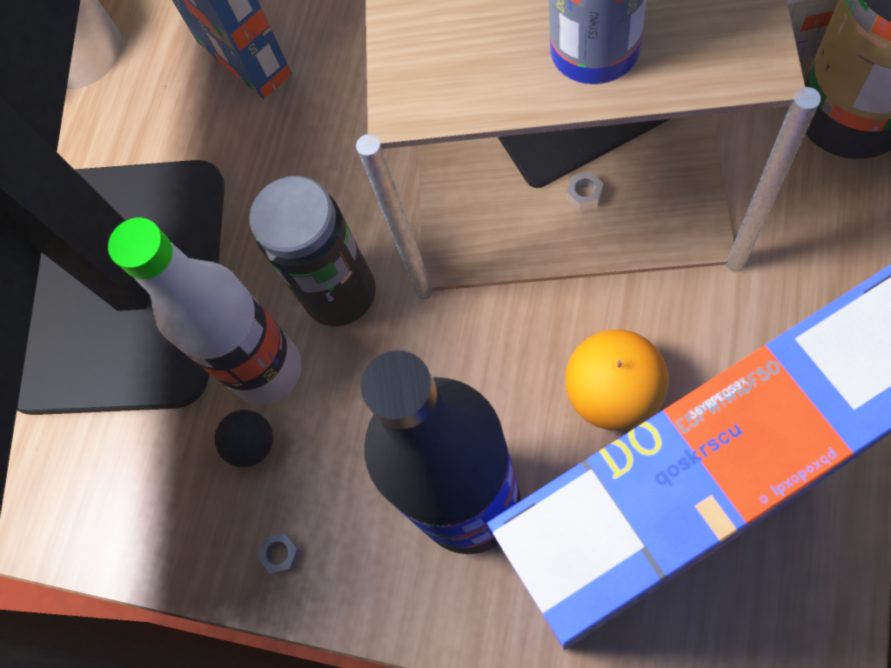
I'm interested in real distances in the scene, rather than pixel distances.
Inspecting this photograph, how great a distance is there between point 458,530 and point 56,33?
47.0cm

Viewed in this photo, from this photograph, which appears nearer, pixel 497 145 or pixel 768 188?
pixel 768 188

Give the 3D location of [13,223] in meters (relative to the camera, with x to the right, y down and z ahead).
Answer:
(-0.282, -0.072, 0.588)

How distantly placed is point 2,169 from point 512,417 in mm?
380

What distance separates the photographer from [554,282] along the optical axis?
0.71 m

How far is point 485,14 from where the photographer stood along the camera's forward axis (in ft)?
1.75

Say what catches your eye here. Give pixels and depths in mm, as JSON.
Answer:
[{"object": "box", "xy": [706, 466], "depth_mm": 357}, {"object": "ball", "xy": [244, 438], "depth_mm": 652}]

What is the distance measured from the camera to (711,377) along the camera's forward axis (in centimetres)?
66.7

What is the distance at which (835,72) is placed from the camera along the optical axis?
64.5 centimetres

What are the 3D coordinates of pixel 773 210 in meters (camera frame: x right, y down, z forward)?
(0.256, -0.096, 0.705)

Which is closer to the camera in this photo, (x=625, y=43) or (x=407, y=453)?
(x=407, y=453)

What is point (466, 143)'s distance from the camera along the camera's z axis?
0.75 m

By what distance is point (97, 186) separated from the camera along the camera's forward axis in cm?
77.9

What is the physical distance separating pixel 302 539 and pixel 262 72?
395 millimetres

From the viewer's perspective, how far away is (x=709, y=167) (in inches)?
28.23

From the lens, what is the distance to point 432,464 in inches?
17.27

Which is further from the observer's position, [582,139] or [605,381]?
[582,139]

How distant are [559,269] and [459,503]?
11.27 inches
